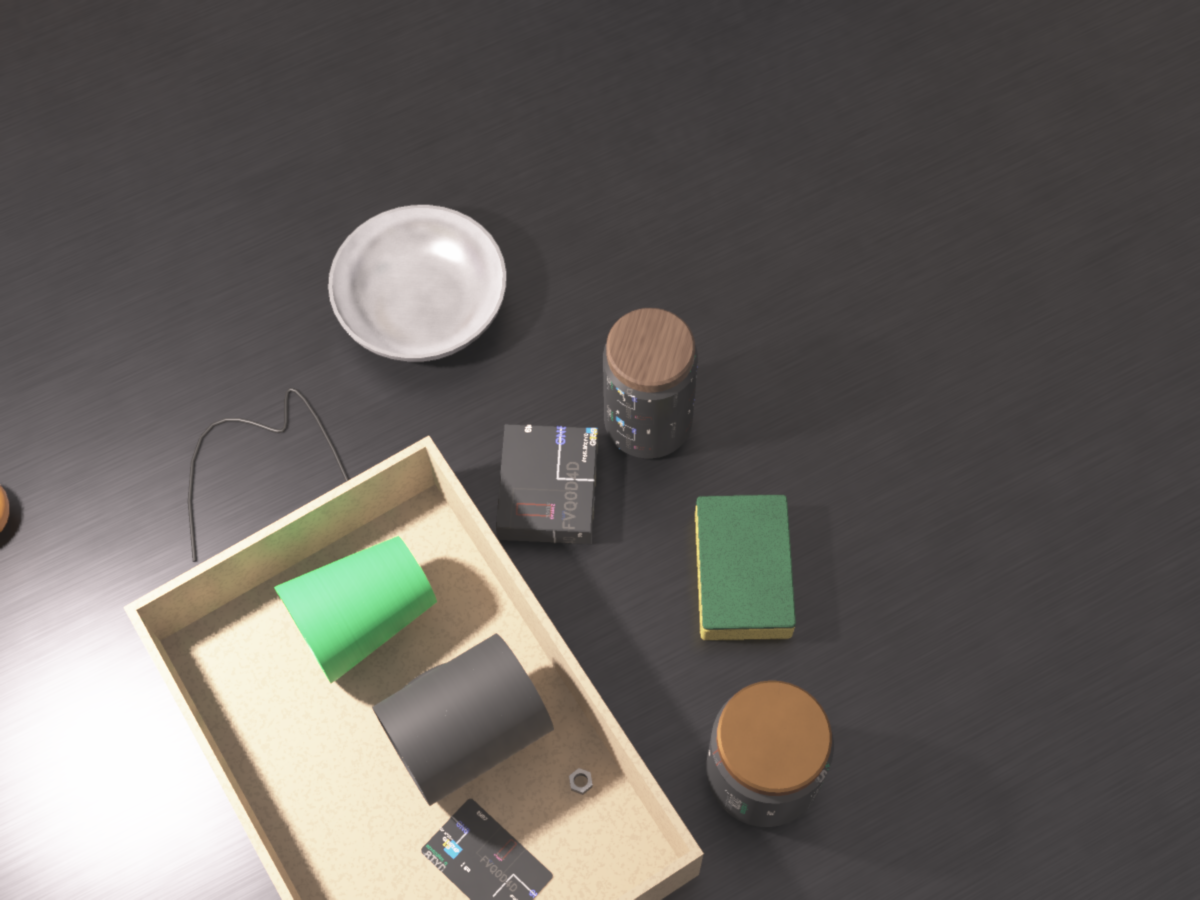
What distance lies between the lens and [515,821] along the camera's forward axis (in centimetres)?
122.9

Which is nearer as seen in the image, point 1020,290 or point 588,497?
point 588,497

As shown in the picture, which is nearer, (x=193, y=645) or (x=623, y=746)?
(x=623, y=746)

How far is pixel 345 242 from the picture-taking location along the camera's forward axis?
1.401 meters

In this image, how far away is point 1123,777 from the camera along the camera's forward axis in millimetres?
1241

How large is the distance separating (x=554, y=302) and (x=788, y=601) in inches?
13.32

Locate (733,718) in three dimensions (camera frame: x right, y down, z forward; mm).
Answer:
(93, 187, 1160)

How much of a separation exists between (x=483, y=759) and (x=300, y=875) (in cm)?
16.7

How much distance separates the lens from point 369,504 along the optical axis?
4.289 ft

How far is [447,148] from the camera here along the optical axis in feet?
4.885

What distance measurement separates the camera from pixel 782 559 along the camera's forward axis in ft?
4.217

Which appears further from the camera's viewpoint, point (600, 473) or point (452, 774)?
point (600, 473)

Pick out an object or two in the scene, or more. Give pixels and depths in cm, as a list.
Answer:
- mug (463, 718): 116.9 cm
- box (547, 484): 131.9 cm

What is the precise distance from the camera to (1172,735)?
1254 mm

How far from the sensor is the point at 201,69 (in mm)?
1529

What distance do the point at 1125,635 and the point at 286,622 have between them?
65.2 cm

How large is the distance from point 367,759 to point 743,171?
0.610 metres

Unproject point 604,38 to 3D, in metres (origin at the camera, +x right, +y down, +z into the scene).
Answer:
(0.004, -0.381, 1.539)
